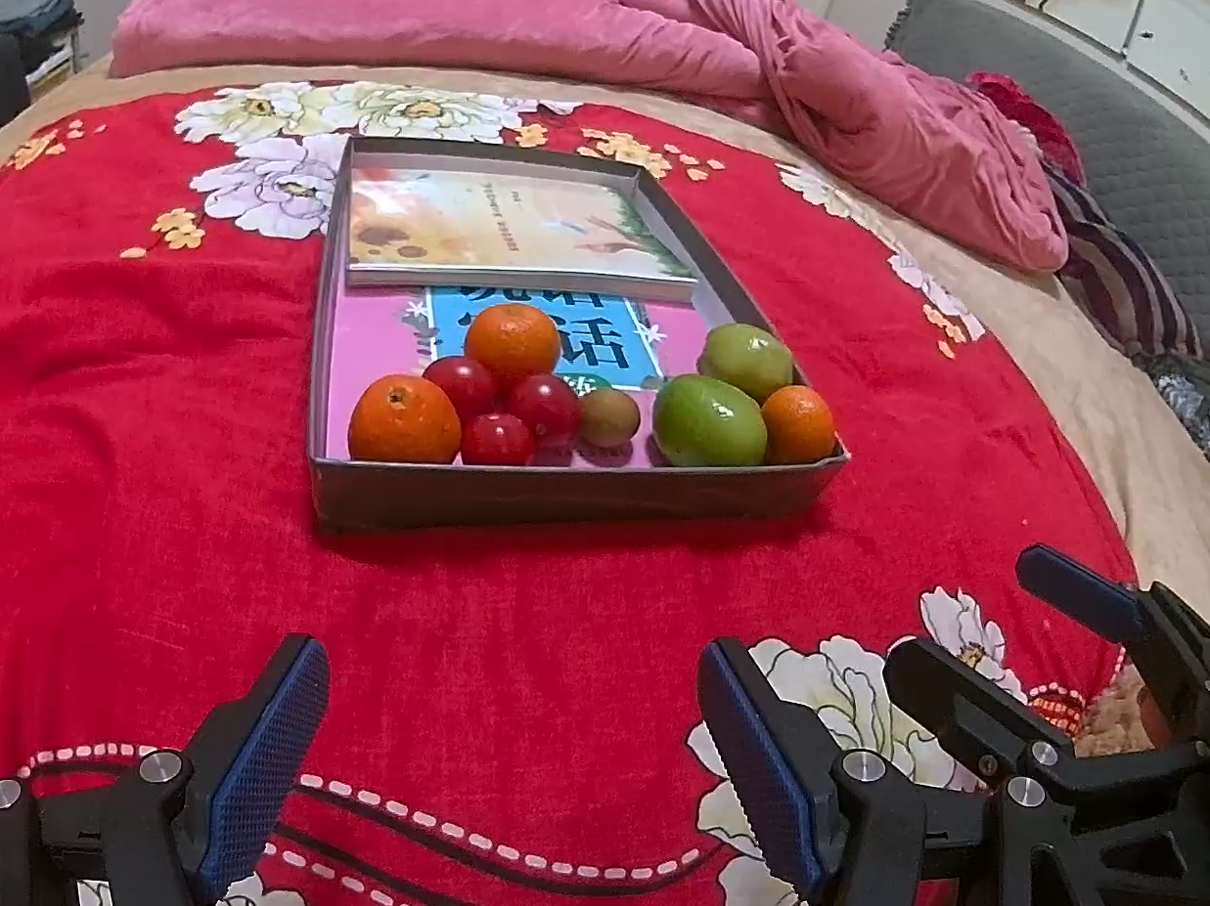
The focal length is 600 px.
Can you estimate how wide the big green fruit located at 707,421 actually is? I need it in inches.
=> Approx. 2 inches.
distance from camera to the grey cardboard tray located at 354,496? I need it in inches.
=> Approx. 8 inches.
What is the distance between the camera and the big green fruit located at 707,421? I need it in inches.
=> Approx. 9 inches.
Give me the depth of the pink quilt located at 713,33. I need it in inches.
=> Approx. 26 inches.
